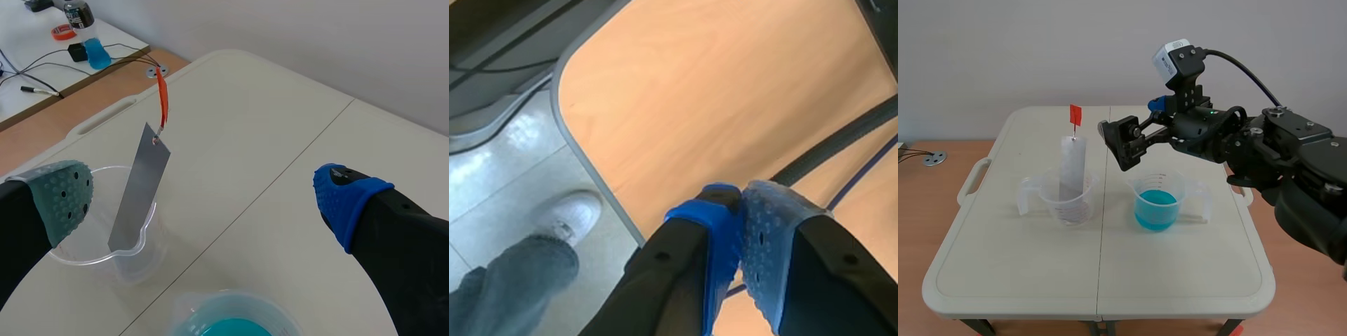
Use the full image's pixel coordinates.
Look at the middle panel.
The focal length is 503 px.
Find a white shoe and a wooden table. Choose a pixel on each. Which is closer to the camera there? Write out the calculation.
White shoe: at (575, 213), depth ≈ 115.2 cm
Wooden table: at (705, 62), depth ≈ 37.8 cm
Compare the depths: 37.8 < 115.2
Closer to the camera: wooden table
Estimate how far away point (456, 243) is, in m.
1.242
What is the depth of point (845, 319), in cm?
8.4
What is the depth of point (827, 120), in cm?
39.2
